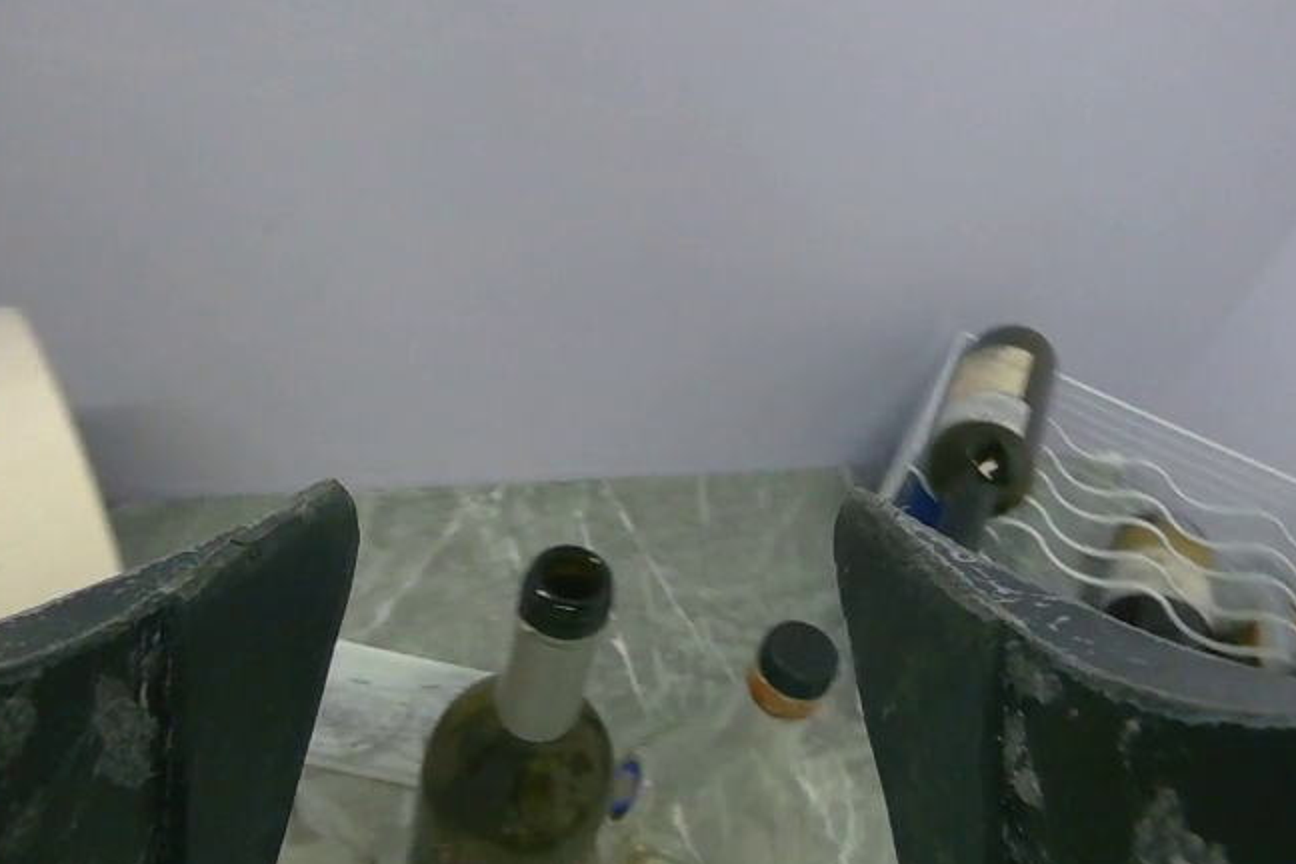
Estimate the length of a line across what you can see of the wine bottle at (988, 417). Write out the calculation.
Physical size ≈ 7.0 cm
Endpoints: (940, 408), (1042, 429)
Apparent size = √((1042 − 940)² + (429 − 408)²) = 104 px
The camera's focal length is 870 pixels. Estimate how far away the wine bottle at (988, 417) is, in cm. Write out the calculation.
Distance = focal length × physical size ÷ apparent size = 870 × 7.0 ÷ 104 = 58.6 cm
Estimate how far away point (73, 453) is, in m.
0.320
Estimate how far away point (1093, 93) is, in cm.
63.2
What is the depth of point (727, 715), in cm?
57.5
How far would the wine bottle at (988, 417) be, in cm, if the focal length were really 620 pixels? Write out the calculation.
Distance = focal length × physical size ÷ apparent size = 620 × 7.0 ÷ 104 = 41.7 cm
